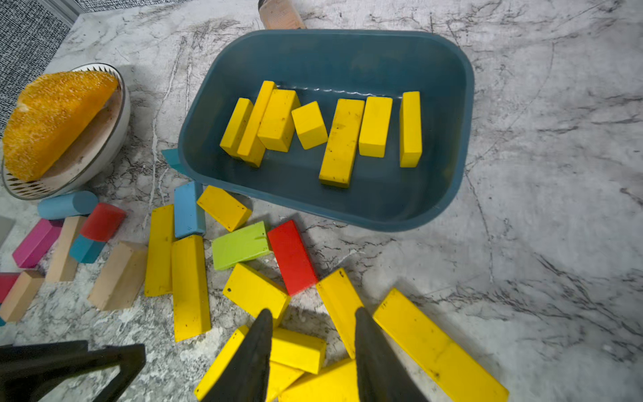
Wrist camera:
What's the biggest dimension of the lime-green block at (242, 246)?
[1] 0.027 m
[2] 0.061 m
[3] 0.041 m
2
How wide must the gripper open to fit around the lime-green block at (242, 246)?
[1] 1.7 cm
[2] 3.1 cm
2
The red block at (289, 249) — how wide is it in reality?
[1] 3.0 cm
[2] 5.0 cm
1
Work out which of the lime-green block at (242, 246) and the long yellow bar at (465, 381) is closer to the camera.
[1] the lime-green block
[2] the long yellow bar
2
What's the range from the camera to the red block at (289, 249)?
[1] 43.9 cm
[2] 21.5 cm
2
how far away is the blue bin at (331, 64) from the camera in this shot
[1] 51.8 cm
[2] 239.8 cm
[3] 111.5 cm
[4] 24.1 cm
4
